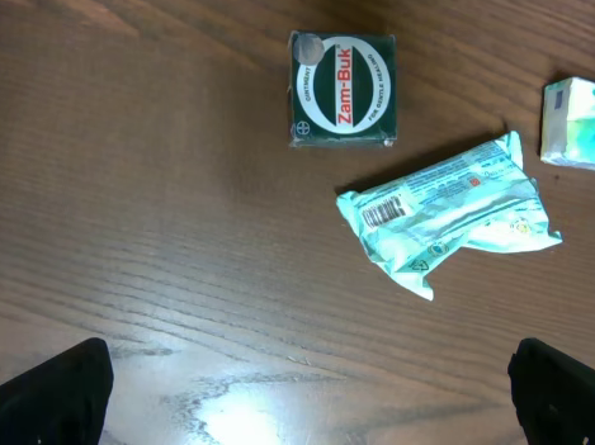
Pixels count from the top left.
Which way, left or right, should the green Zam-Buk box at pixel column 344, row 64 be dragged across the image to reach the teal packet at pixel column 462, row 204? -> Right
Is the green Zam-Buk box at pixel column 344, row 64 more than 88 millimetres in width? -> Nope
On screen, must the green Zam-Buk box at pixel column 344, row 64 move down or up to reach the barcode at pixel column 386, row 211? -> Down
The teal packet remains still. In the picture, must the green Zam-Buk box at pixel column 344, row 64 travel down or up to get to it? -> Down
